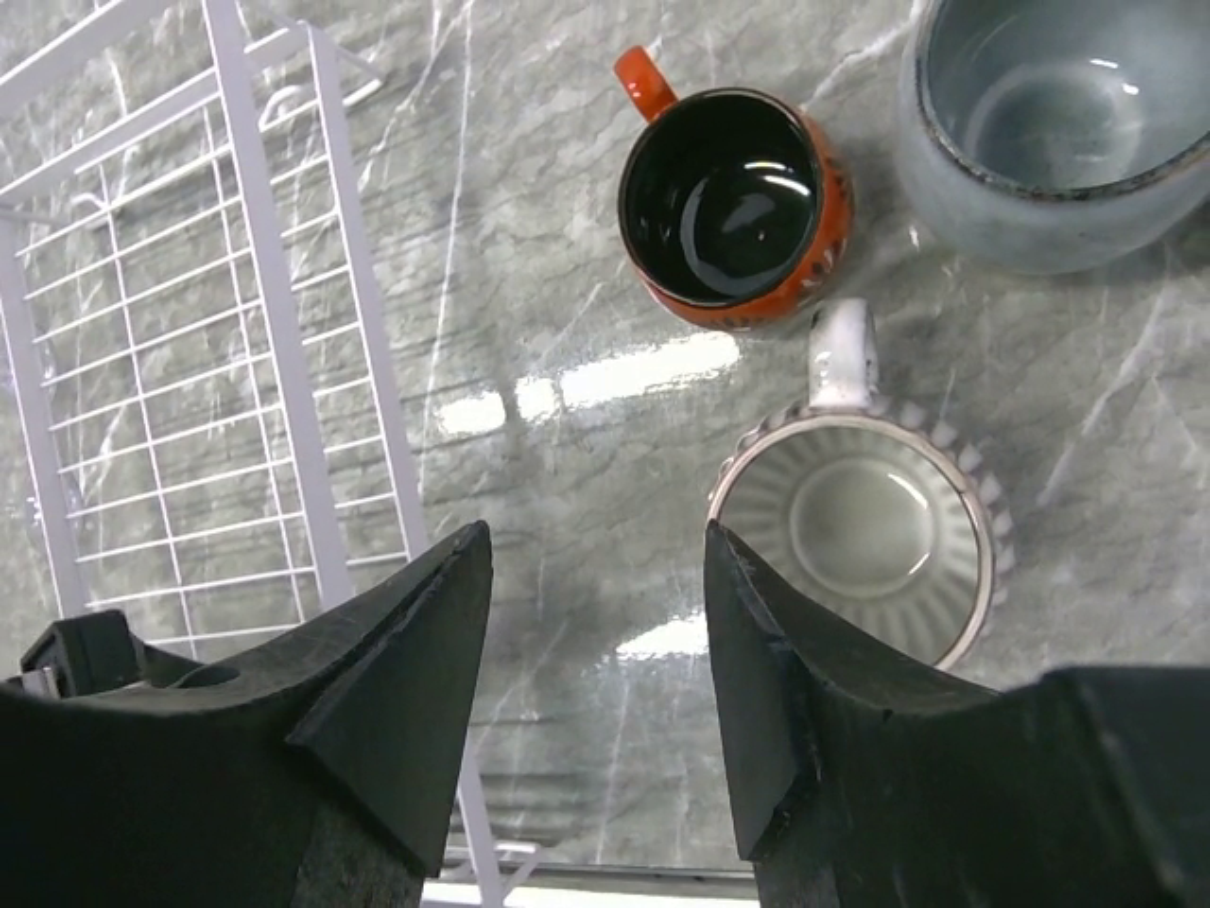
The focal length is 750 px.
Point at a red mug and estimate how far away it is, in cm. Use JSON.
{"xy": [728, 199], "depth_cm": 29.3}
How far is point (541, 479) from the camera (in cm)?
35.1
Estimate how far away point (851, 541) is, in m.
0.295
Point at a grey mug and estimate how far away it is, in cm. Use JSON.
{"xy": [1050, 114], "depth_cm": 25.8}
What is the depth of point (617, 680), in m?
0.341
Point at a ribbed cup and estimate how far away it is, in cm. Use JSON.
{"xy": [861, 532], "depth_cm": 29.3}
